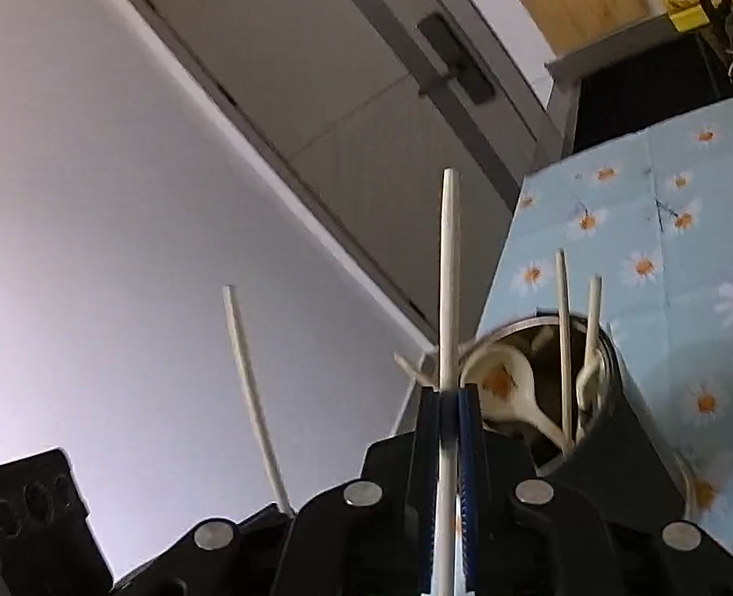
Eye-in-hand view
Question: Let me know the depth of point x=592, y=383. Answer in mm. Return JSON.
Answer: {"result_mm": 192}

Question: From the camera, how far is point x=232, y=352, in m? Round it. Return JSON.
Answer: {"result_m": 1.49}

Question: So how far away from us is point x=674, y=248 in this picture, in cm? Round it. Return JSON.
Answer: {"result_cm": 40}

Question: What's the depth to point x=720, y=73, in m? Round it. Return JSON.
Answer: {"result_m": 0.56}

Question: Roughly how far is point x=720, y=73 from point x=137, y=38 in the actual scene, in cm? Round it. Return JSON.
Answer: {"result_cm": 176}

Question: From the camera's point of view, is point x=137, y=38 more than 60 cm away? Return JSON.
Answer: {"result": true}

